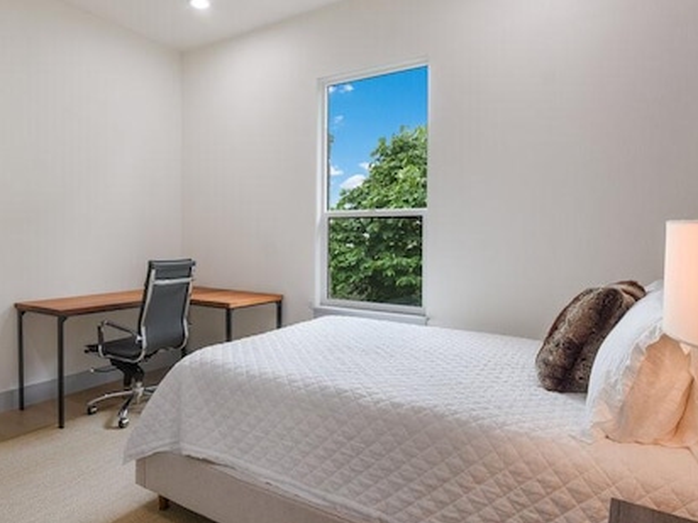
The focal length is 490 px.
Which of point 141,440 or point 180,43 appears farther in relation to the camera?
point 180,43

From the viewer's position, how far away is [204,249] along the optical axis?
4343 millimetres

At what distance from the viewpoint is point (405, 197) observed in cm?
356

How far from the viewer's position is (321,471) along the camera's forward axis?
1.72 m

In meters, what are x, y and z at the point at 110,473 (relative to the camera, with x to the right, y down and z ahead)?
(-1.23, 1.08, 2.43)

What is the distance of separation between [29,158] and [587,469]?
11.8ft

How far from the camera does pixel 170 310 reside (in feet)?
10.4

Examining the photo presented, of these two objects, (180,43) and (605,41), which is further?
(180,43)

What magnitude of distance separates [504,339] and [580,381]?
3.18ft

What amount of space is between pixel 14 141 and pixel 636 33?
3.82 m

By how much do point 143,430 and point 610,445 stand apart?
1.71 meters

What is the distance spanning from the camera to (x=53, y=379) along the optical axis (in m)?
3.43

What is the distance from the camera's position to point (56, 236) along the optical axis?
11.1ft

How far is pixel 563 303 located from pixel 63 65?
147 inches

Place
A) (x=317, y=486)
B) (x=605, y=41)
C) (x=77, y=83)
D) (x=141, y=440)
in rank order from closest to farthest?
(x=317, y=486), (x=141, y=440), (x=605, y=41), (x=77, y=83)

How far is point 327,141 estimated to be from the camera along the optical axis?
3.83 meters

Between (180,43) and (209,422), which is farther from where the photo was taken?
(180,43)

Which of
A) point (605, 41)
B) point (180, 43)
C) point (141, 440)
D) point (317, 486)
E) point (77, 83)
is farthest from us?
point (180, 43)

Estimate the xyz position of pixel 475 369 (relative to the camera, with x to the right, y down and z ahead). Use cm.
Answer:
(50, 44, 214)

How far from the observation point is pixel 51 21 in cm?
324

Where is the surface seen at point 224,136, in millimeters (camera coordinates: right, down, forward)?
(-1106, -1105, 4155)

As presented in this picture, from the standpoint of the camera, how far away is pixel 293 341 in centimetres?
250

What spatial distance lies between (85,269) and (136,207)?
707mm
